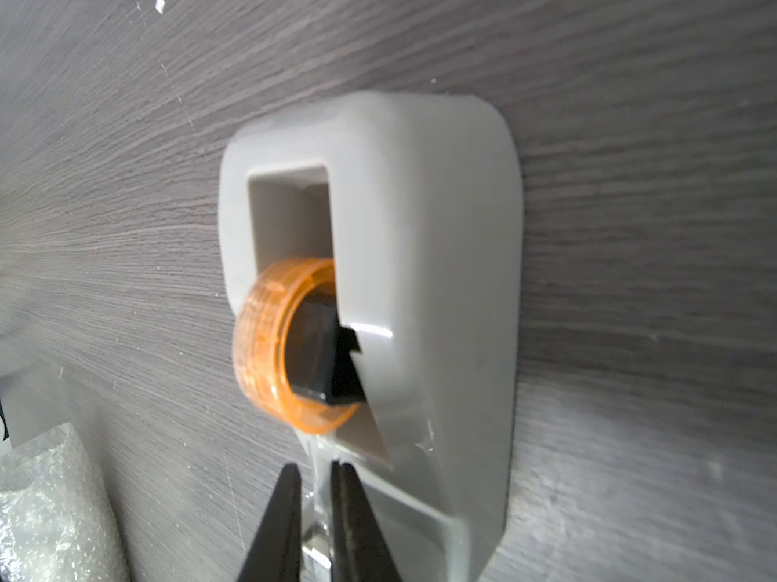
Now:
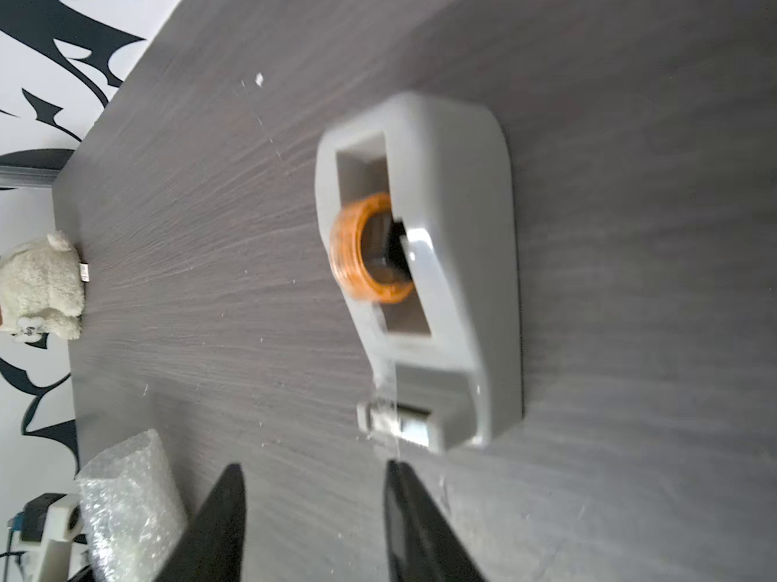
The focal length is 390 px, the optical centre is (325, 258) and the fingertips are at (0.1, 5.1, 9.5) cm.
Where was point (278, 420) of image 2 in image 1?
[204, 447]
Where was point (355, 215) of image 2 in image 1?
[279, 296]
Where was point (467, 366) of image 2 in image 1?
[439, 514]
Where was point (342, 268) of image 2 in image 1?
[255, 373]
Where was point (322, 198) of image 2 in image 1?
[230, 246]
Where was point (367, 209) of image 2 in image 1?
[298, 290]
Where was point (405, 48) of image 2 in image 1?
out of view
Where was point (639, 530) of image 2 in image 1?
out of view
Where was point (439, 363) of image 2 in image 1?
[400, 495]
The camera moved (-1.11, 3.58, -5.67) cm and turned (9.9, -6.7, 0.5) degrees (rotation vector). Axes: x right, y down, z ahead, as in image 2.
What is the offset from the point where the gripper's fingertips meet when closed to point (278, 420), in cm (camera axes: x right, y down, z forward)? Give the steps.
Match in image 1: (204, 447)
Lens distortion: small
Corrected for the turn = (204, 447) rotated by (-9.9, 6.7, -0.5) degrees = (245, 532)
Parallax in y = 532 - 420 = 112 px
Pixels from centre = 532 - 258 = 274 px
Depth = (focal length * move down - pixels from centre * move ahead) / parallax = (390 * 3.58 - 274 * (-5.67)) / 112 = (1396.2 - (-1553.58)) / 112 = 2949.78 / 112 = 26.3 cm
Right of the camera ~ -3.2 cm
Down from the camera ~ 10.2 cm
Offset = (right, down, depth) - fingertips = (-3.2, 10.2, 26.3) - (0.1, 5.1, 9.5) = (-3.3, 5.1, 16.8) cm
Between the fingers? no
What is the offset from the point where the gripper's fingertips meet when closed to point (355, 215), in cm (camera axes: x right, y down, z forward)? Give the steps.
Match in image 1: (279, 296)
Lens distortion: small
Corrected for the turn = (279, 296) rotated by (-9.9, 6.7, -0.5) degrees = (325, 366)
Parallax in y = 366 - 215 = 151 px
Pixels from centre = 366 - 258 = 108 px
Depth = (focal length * move down - pixels from centre * move ahead) / parallax = (390 * 3.58 - 108 * (-5.67)) / 151 = (1396.2 - (-612.36)) / 151 = 2008.56 / 151 = 13.3 cm
Right of the camera = (x - centre x) * depth / focal length = (355 - 325) * 13.3 / 390 = 1.0 cm
Down from the camera = (y - centre y) * depth / focal length = (215 - 258) * 13.3 / 390 = -1.5 cm
Offset = (right, down, depth) - fingertips = (1.0, -1.5, 13.3) - (0.1, 5.1, 9.5) = (0.9, -6.6, 3.8) cm
Between the fingers? no
